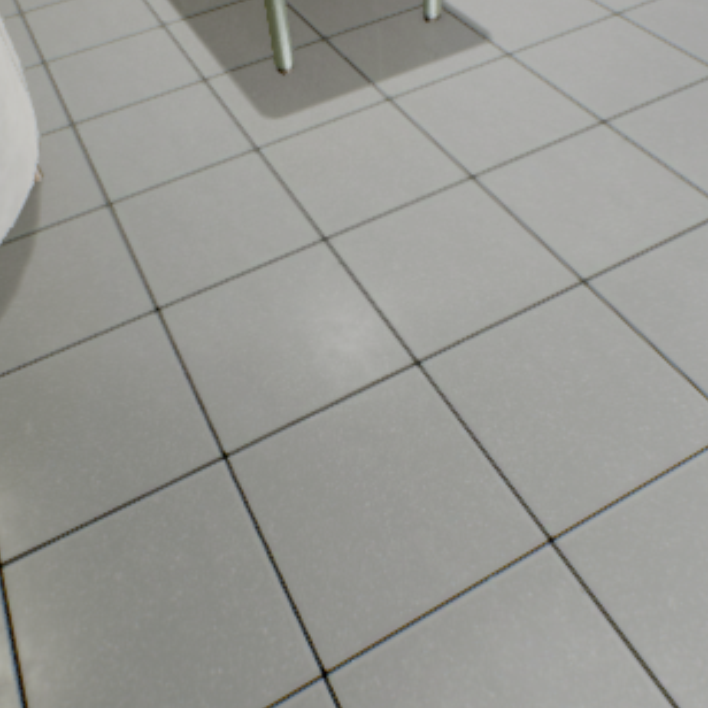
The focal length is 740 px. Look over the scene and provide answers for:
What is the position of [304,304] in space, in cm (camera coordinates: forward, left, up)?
(193, 13, 14)

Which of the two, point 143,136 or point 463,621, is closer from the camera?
point 463,621

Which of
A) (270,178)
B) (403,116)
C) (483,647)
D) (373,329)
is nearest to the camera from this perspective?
(483,647)

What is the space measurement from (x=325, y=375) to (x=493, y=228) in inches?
26.2

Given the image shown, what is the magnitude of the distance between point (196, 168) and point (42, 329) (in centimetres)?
72

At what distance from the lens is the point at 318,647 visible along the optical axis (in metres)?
1.43

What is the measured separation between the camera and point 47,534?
5.22 feet

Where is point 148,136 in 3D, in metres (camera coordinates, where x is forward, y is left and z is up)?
(2.43, 0.71, 0.75)

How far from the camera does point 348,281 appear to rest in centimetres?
196

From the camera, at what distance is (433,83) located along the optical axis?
2497mm

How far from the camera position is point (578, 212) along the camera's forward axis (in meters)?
2.06

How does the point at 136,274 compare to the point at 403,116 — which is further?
the point at 403,116

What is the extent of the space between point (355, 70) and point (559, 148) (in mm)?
826

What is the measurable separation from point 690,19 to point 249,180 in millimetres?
1768

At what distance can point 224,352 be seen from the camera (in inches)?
72.8

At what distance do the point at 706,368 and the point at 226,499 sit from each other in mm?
1123

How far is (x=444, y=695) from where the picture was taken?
1367 millimetres

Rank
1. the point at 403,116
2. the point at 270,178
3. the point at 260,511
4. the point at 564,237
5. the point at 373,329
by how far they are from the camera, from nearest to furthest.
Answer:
1. the point at 260,511
2. the point at 373,329
3. the point at 564,237
4. the point at 270,178
5. the point at 403,116

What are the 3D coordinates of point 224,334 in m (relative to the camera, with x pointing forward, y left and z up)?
(1.88, 0.33, 0.06)

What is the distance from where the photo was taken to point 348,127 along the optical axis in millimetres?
2378

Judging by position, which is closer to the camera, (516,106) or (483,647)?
(483,647)

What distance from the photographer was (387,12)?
2824 mm

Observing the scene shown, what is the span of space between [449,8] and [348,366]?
70.3 inches
